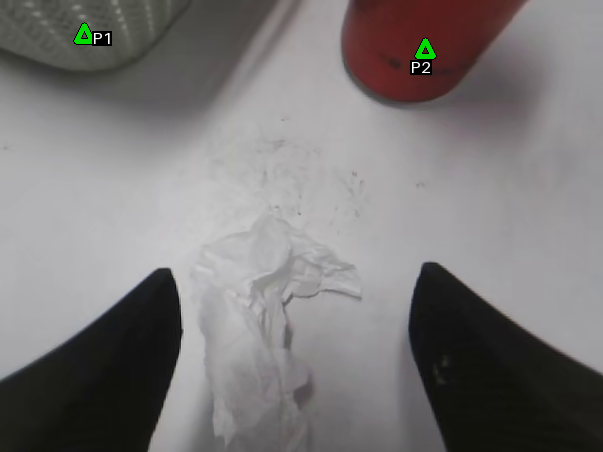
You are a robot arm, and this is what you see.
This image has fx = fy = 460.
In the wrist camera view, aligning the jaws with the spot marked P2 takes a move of 4.1 centimetres to the right and 5.9 centimetres up.
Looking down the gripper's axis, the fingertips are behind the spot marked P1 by 4.9 centimetres.
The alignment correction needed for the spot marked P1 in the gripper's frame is 6.2 centimetres to the left and 6.3 centimetres up.
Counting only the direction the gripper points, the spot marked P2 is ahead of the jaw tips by 5.3 centimetres.
